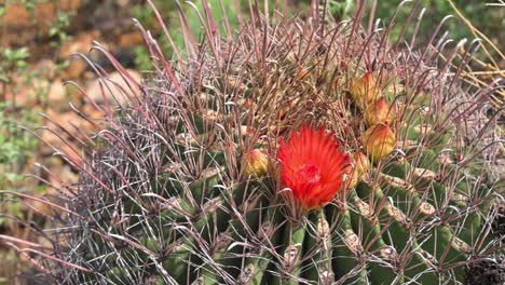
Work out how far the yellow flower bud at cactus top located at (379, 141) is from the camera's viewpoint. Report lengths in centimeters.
I'd estimate 70.2 cm.
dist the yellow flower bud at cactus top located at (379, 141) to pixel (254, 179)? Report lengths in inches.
Just about 3.4 in.
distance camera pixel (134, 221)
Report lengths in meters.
The camera is 0.725 m from pixel (134, 221).
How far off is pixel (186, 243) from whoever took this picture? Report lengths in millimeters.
686 mm or so.
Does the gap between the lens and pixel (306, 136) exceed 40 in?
No
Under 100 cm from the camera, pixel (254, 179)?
Yes
